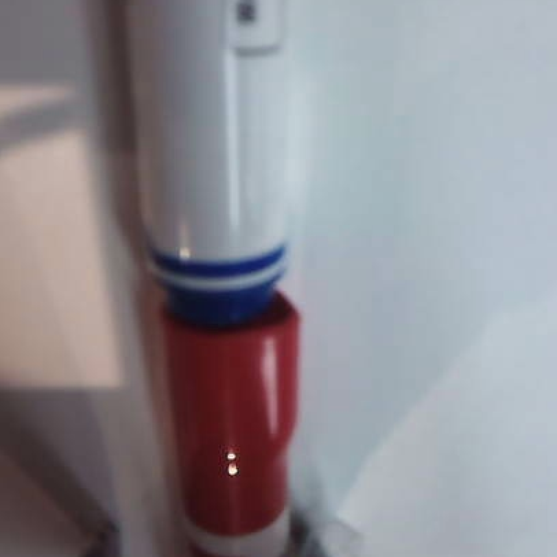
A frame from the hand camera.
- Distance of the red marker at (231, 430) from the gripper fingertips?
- I'd put it at 3.0 cm.
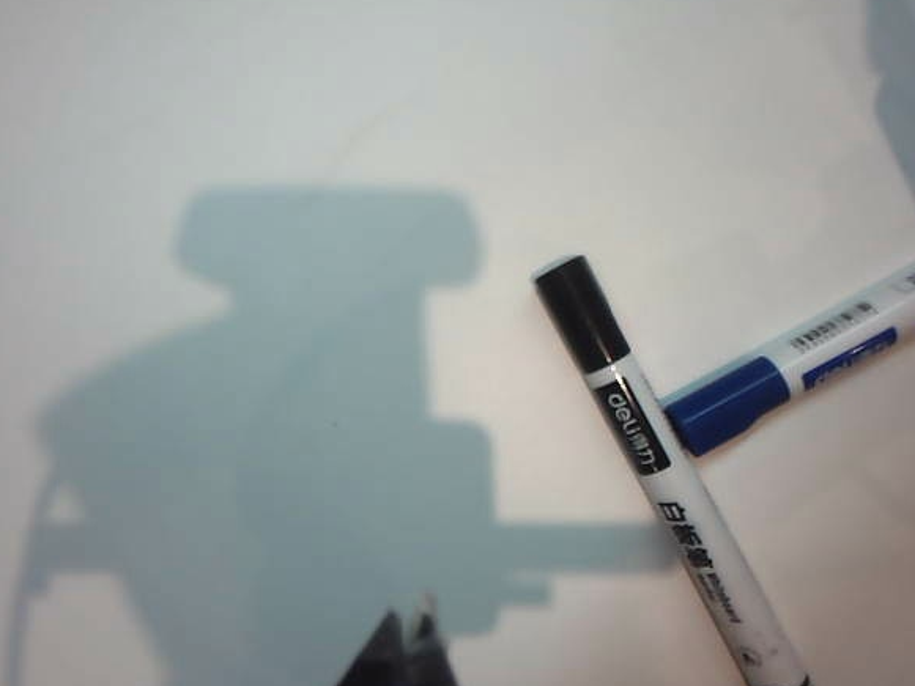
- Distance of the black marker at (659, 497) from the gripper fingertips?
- I'd put it at 12.0 cm.
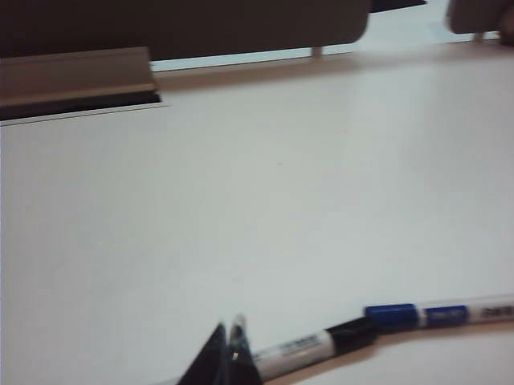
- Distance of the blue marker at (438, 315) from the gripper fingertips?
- I'd put it at 18.1 cm.
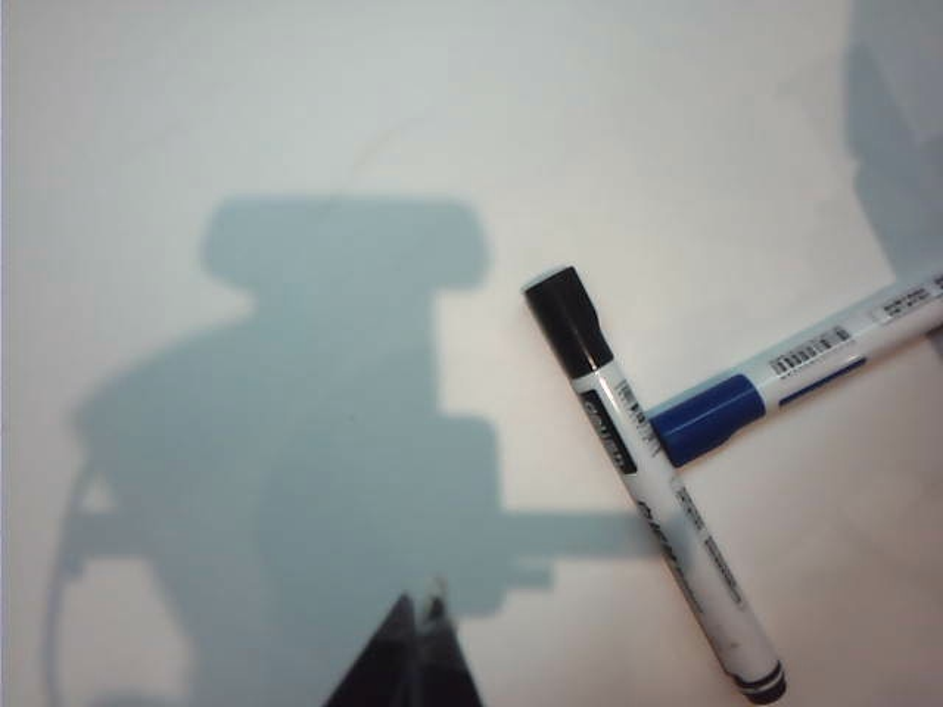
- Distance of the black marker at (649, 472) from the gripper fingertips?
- I'd put it at 11.7 cm.
